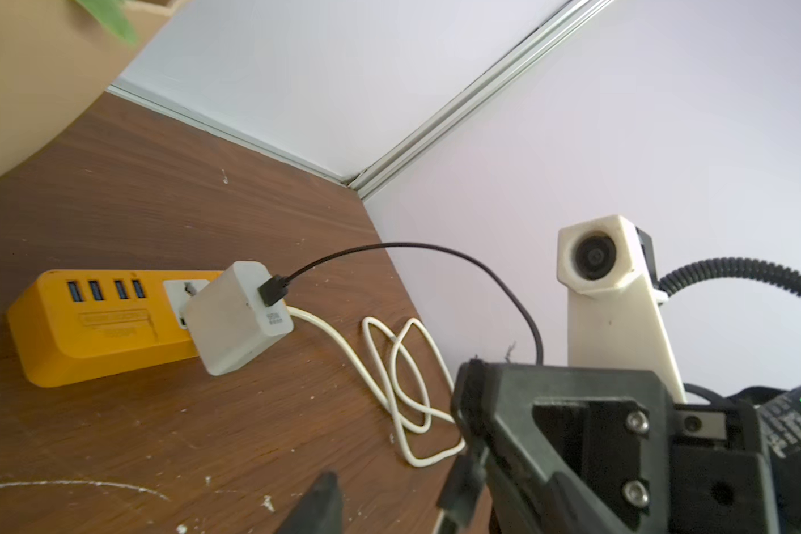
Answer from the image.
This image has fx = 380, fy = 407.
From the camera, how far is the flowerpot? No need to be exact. 9 cm
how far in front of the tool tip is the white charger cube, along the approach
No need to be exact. 13 cm
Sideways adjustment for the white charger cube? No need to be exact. Left: 12 cm
